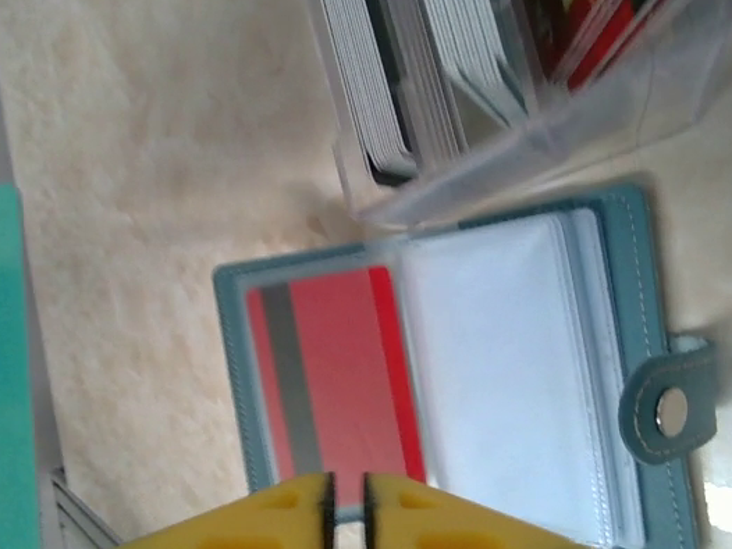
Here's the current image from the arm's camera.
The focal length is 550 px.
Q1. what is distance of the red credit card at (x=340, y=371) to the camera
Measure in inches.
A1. Roughly 7.9 in from the viewpoint.

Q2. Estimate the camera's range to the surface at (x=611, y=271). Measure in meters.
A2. The surface at (x=611, y=271) sits about 0.146 m away.

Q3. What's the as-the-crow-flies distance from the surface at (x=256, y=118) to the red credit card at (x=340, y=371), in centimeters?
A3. The distance is about 13.0 cm.

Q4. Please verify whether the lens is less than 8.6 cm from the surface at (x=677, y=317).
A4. no

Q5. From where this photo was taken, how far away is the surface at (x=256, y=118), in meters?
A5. About 0.257 m.

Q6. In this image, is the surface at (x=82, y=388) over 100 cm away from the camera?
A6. no

